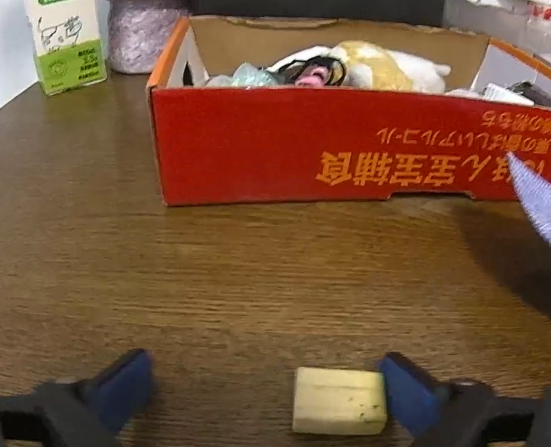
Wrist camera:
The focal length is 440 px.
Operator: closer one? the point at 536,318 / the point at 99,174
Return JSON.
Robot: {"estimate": "point at 536,318"}
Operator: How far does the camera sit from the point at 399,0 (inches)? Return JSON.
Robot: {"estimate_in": 15.8}
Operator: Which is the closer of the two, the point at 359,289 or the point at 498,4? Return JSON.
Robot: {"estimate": "point at 359,289"}
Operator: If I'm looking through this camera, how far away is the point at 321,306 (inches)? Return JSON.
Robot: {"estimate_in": 7.5}
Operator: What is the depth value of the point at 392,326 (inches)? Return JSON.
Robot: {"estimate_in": 7.1}
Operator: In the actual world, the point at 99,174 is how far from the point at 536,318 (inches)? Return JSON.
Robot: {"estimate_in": 10.8}
